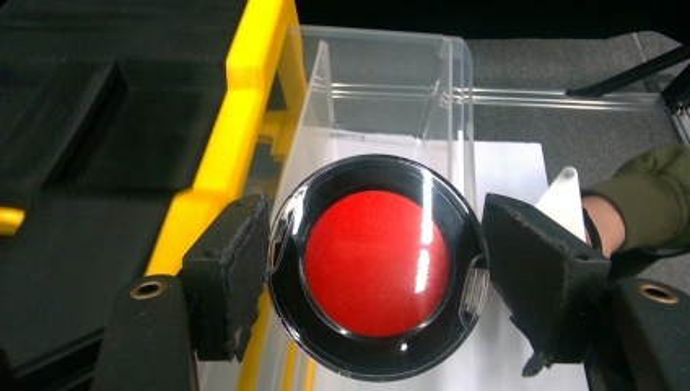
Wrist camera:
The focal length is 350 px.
In this picture, how far from the camera is the point at 26,142, in inches? Roughly is fine.
=> 6 in
From the point at 295,150, how far is the point at 446,279, in inches? Roughly is fine.
=> 4 in
What depth would a depth sensor at the camera report for the point at 446,279, in inches? Roughly is fine.
=> 3 in
Compare the depth of the point at 355,329 and the point at 295,150; which is closer to the camera?
=> the point at 355,329
Tell me which of the point at 602,90 and the point at 23,52 is more distant from the lens.
=> the point at 602,90
How far away from the viewer does the point at 202,219 sit, in inches? Roughly is fine.
=> 5 in
